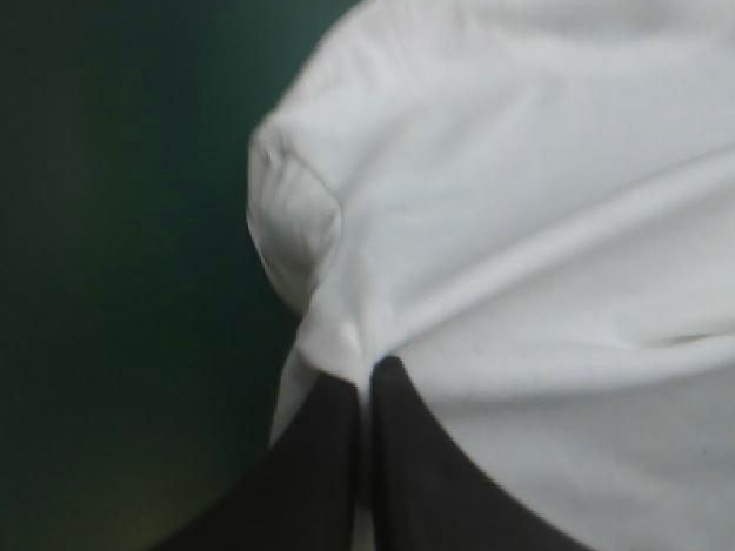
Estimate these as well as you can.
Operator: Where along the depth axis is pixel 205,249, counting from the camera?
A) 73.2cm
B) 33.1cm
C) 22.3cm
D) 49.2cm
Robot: B
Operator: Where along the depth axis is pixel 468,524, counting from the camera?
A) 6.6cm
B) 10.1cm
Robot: A
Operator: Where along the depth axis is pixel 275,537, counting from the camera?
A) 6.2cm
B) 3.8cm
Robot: A
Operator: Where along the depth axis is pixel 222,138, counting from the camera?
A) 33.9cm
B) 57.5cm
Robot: A
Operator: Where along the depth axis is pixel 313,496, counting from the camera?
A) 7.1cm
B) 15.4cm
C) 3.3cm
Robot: A
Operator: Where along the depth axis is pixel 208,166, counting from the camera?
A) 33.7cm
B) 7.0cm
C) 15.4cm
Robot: A
